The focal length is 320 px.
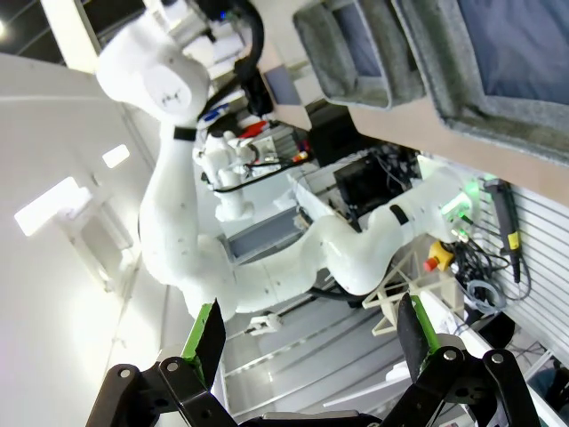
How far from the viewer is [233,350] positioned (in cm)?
389.0

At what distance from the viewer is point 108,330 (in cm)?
209.1

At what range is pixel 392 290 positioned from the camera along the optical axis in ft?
7.97

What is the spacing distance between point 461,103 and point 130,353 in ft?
8.42

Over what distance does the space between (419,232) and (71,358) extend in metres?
1.96

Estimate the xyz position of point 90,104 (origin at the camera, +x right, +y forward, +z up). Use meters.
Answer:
(-2.626, 3.724, 1.591)

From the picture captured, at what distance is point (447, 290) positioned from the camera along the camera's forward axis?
2404 mm

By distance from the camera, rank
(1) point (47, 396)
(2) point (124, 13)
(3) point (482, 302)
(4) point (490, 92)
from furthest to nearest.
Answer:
(2) point (124, 13), (1) point (47, 396), (3) point (482, 302), (4) point (490, 92)

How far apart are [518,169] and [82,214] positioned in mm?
2997

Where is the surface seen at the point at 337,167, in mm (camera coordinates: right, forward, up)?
(512, 3013, 501)

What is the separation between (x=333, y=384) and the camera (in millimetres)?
3392

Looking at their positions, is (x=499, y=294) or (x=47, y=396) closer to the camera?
(x=499, y=294)

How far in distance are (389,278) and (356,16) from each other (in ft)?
7.32

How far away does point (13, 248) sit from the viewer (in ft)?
4.87

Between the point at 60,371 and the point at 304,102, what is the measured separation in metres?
2.06

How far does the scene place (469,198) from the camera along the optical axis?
707mm

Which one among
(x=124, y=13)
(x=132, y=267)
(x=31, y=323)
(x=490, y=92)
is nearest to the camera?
(x=490, y=92)

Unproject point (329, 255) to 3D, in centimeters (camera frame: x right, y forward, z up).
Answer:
(10.6, 73.7, -7.9)

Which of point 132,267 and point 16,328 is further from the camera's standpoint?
point 132,267

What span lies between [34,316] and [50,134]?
185.8 cm

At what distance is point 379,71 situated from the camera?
584 mm

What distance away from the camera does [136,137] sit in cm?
525.4

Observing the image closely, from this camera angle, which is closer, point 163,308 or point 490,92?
point 490,92
